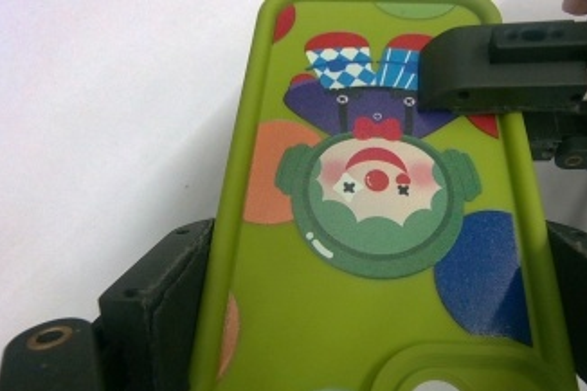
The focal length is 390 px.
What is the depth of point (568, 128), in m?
0.119
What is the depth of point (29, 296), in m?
0.151
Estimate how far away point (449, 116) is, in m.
0.093
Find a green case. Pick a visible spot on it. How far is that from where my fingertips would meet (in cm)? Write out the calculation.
Where the fingertips would meet: at (371, 242), depth ~ 11.4 cm
Green case: at (382, 301), depth ~ 7.3 cm
Forward = object depth - fingertip depth = 7.3 - 11.4 = -4.1 cm
Right of the fingertips ~ -0.1 cm
Down from the fingertips ~ 0.8 cm
Straight-line distance = sqrt(forward**2 + right**2 + down**2) = sqrt((-4.1)**2 + (-0.1)**2 + 0.8**2) = 4.2 cm
